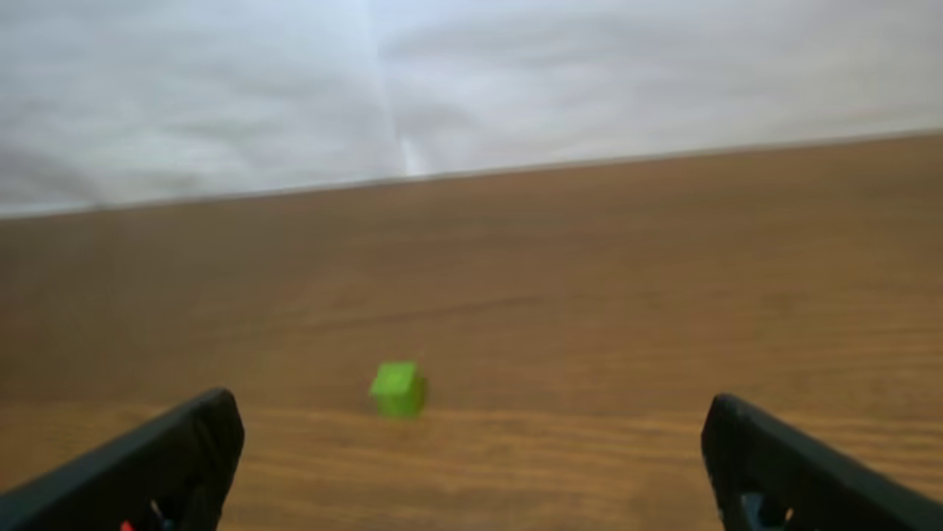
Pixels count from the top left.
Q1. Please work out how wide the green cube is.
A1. around 1.4 inches

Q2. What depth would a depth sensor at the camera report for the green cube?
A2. around 12.8 inches

